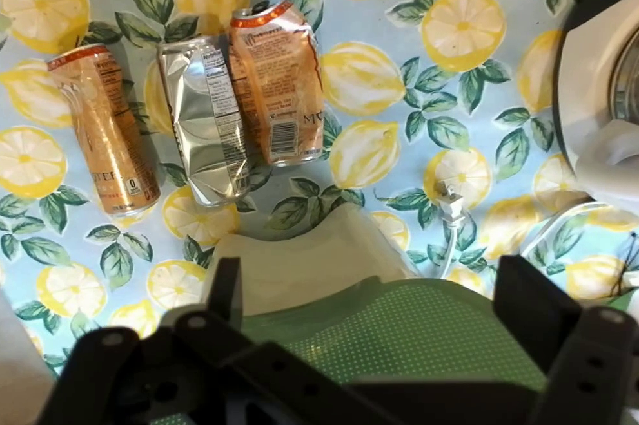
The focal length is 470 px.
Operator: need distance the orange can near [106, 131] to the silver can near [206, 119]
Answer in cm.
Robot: Approximately 9.0 cm.
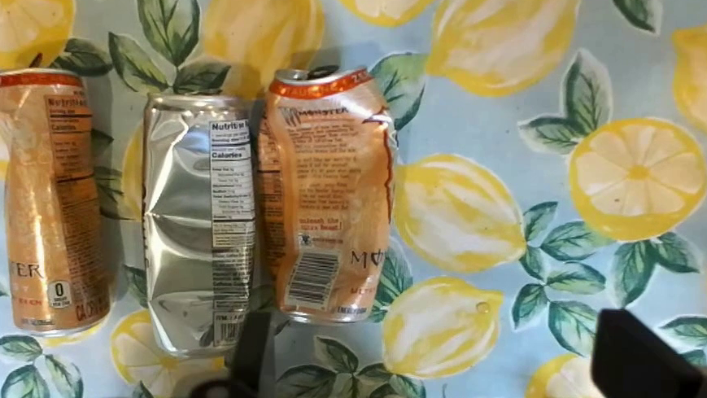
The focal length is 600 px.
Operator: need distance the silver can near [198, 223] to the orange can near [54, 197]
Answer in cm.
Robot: Approximately 8.2 cm.
